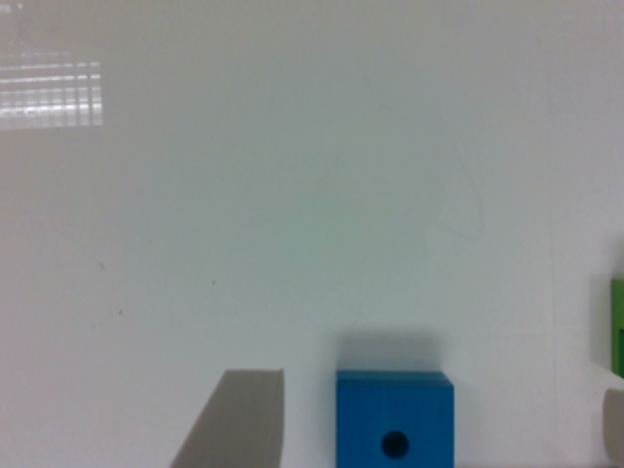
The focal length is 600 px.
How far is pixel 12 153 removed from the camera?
37.2 centimetres

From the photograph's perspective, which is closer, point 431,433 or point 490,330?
point 431,433

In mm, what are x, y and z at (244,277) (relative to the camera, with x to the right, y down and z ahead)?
(-43, 29, 376)

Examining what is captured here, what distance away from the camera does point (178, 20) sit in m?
0.368

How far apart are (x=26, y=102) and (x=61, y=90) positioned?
0.023 meters

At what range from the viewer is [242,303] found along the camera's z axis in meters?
0.377

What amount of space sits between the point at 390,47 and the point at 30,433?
0.331 m

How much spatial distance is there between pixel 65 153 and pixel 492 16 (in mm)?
275

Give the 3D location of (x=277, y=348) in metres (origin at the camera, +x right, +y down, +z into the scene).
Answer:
(-0.022, 0.073, 0.379)

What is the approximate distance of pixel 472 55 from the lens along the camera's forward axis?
36.9 cm

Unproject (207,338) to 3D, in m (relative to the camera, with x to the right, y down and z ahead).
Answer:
(-0.067, 0.067, 0.378)

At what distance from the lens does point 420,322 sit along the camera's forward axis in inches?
14.86

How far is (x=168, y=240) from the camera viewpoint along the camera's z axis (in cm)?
37.5

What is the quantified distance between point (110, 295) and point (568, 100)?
1.011ft

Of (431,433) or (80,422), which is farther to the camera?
(80,422)

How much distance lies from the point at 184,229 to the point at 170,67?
0.100 meters

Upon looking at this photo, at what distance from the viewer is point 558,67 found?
369 mm

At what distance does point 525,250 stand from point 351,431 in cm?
15.4

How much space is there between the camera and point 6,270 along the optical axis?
0.376 meters

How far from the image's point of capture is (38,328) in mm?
378
